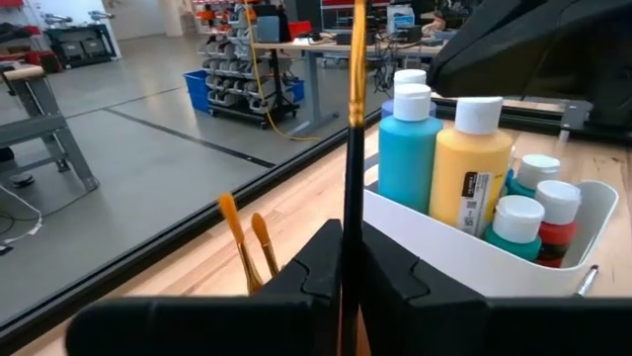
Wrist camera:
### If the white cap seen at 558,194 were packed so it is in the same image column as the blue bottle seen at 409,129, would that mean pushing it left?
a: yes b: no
a

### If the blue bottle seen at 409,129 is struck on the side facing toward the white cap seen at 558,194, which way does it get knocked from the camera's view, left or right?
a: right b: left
b

